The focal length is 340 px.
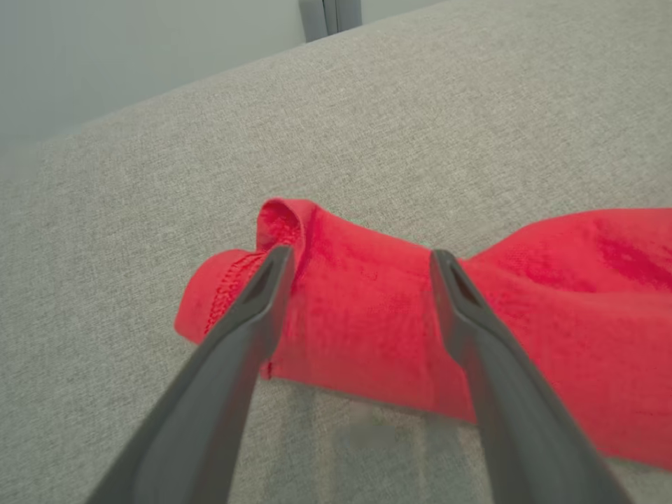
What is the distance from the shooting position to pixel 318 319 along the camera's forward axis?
125 mm

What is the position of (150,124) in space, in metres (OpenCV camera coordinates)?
(-0.132, -0.091, 0.244)

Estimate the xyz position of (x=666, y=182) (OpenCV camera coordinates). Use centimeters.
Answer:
(19.3, -4.1, 18.6)

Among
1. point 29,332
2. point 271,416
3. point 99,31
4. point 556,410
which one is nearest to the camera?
point 556,410

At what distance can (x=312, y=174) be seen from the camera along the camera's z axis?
20.6cm

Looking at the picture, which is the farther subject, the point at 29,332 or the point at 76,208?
the point at 76,208

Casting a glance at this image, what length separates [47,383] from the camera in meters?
0.17

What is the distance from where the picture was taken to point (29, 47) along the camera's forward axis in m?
0.45

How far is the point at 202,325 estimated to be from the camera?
4.95 inches

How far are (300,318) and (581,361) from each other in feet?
0.32

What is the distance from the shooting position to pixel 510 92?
0.22m

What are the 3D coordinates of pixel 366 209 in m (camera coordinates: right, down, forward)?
(0.017, -0.024, 0.191)

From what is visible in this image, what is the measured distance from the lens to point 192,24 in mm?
512

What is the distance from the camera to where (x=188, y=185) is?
0.690 ft

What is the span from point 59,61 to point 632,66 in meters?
0.68

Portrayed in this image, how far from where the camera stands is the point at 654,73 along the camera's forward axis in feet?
0.74

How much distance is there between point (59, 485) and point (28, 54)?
22.51 inches

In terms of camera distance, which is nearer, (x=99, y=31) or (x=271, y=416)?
(x=271, y=416)

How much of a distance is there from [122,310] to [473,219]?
7.46 inches

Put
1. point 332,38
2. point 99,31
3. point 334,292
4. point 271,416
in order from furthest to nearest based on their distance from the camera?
point 99,31 → point 332,38 → point 271,416 → point 334,292

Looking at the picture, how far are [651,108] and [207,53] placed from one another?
592mm

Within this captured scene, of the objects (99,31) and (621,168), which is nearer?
(621,168)

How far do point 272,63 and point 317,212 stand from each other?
0.18m
